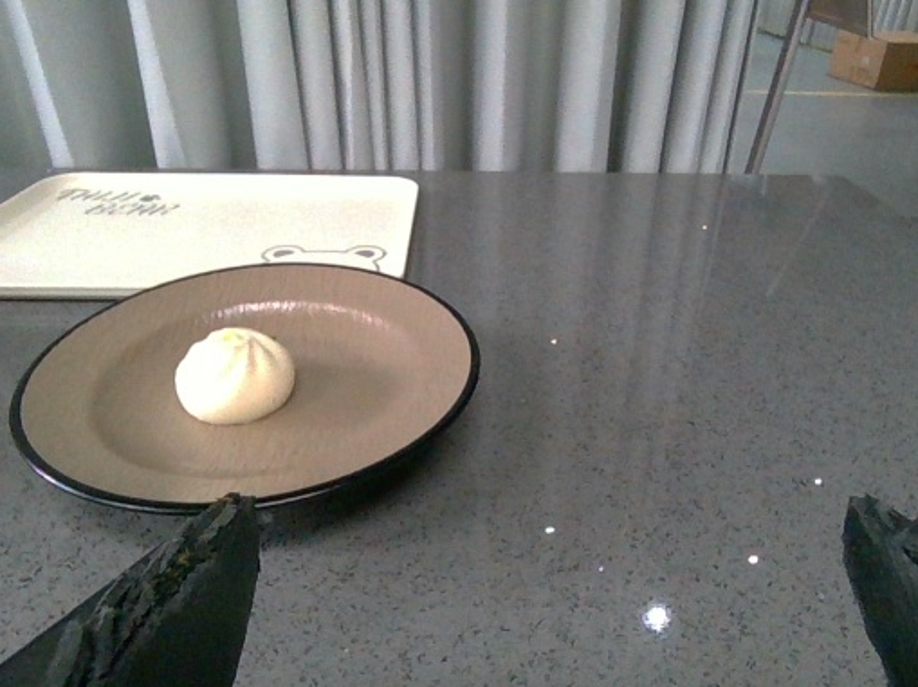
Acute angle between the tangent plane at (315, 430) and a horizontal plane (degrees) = 11
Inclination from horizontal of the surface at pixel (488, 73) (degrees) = 88
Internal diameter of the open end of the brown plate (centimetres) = 21
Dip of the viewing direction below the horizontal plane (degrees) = 30
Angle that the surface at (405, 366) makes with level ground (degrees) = 27
